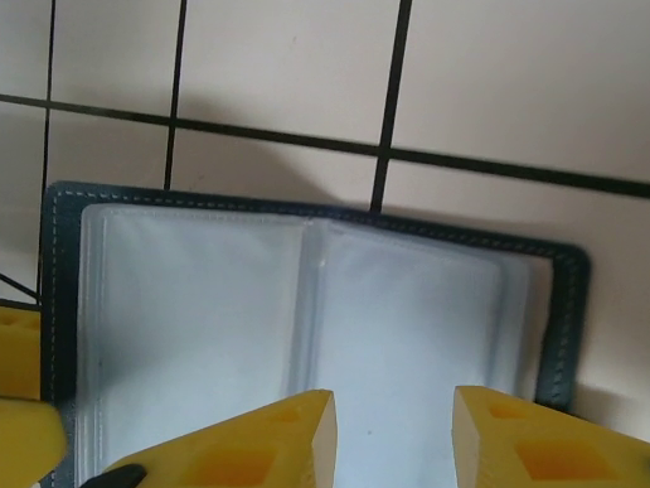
> Find the left/right offset of the card holder at (x=203, y=309) relative to the tips of the gripper. In inches, please. Roughly is fine. Just the number. Use signs: + is right.
-2
> Range to the card holder at (x=203, y=309), in inches? Roughly is fine. Just the number.
6
